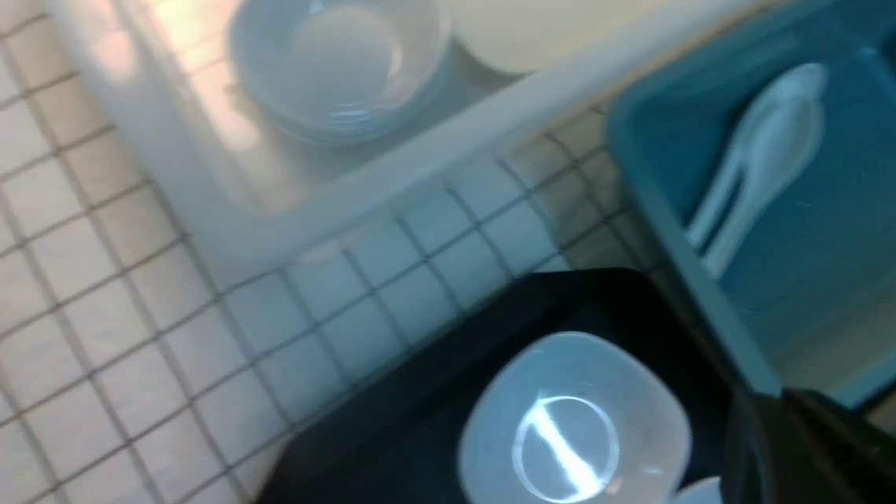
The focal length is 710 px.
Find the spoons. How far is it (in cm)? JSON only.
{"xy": [754, 160], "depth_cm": 50.3}
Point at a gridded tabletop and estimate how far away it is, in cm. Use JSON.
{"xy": [117, 319], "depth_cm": 42.8}
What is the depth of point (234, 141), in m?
0.468
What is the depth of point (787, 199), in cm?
51.5
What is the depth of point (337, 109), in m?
0.444
